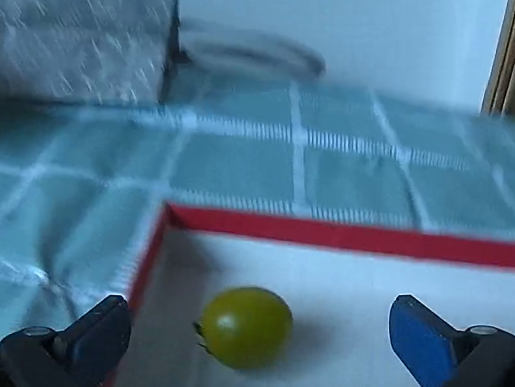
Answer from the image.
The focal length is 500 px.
If each half of the frame held a separate inventory, which half's inventory, right or left, would contain the grey bag @ x=80, y=31?

left

Pushing the grey bag @ x=80, y=31 from its left side in the image, would it travel toward the middle or the edge of the photo?

the middle

